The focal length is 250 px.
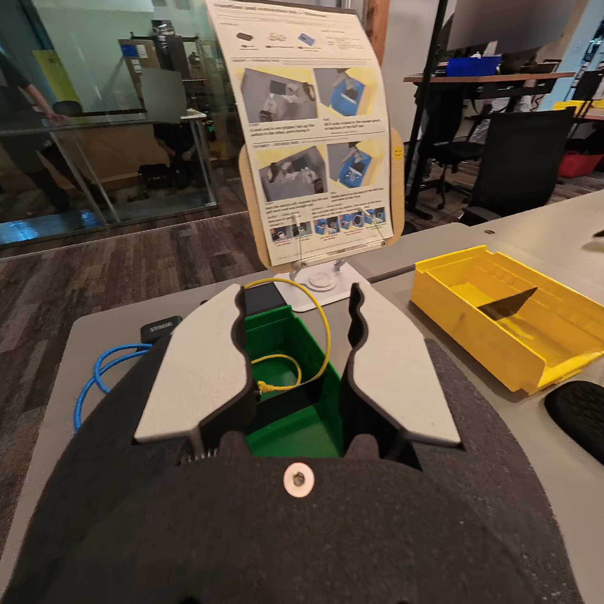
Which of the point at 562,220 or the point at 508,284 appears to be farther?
the point at 562,220

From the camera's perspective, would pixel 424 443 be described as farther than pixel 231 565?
Yes

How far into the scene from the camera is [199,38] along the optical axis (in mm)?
3267

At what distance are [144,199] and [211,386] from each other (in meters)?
3.241

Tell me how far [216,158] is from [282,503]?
15.103ft

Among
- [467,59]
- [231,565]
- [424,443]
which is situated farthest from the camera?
[467,59]

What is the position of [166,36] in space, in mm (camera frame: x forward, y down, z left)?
(3334, -3487, 1778)

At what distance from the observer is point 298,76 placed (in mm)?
422

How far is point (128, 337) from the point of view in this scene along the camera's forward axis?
1.769ft

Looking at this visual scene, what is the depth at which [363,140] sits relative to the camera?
0.479 m

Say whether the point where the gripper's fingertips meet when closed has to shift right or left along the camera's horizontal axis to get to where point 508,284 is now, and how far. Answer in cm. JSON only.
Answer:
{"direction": "right", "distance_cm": 47.1}

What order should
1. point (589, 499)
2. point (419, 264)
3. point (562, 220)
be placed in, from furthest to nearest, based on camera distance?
point (562, 220)
point (419, 264)
point (589, 499)

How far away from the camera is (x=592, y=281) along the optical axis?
708 millimetres

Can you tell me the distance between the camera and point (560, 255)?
0.808 metres

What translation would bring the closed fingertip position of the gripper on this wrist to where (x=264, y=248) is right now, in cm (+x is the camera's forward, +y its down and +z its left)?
(32.6, -9.0, 6.8)

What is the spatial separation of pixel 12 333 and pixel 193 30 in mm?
4133

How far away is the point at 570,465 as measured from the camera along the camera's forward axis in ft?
1.162

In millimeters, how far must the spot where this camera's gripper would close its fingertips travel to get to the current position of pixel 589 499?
489

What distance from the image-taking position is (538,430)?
38.9 cm

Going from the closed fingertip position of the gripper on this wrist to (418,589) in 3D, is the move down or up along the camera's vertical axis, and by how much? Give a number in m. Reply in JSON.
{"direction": "down", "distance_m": 0.051}

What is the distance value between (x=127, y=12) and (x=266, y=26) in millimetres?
4794

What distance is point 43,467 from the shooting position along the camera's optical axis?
35.9 centimetres

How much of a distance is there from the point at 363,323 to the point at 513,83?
325.2cm

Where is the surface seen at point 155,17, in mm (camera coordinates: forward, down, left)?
(3239, -3637, 1872)

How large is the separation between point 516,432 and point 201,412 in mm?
510

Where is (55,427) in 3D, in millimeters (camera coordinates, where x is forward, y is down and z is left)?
(401, 198, 391)

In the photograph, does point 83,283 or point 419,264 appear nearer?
point 419,264
